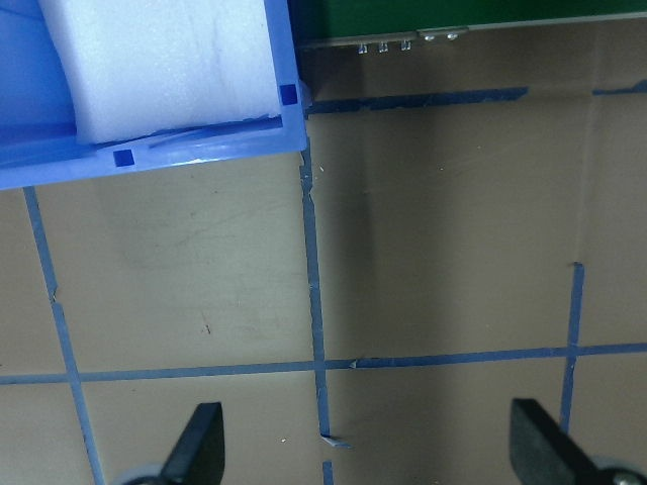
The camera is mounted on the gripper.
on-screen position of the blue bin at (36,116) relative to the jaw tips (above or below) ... above
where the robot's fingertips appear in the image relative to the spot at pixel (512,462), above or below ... above
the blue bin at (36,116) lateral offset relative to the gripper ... left: 8.4 inches
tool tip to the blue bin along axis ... 7.0 inches
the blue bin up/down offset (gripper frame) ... up: 5.0 inches
